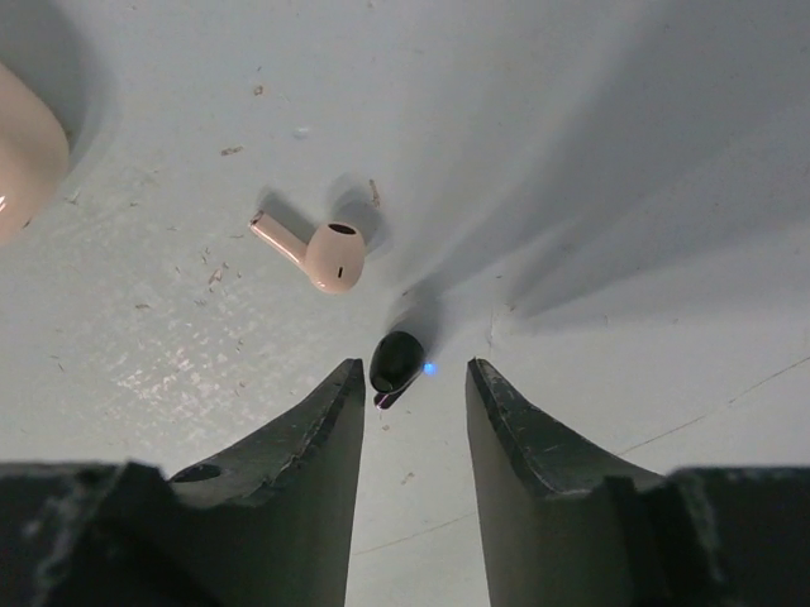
Moving your eyes upward from the bottom of the picture, which do you hit first: the cream earbud @ (x=319, y=251) or the loose black earbud @ (x=396, y=361)?

the loose black earbud

In pixel coordinates with the origin at the top-left and y increasing downward, which has the larger y value: the cream earbud @ (x=319, y=251) or the loose black earbud @ (x=396, y=361)?

the loose black earbud

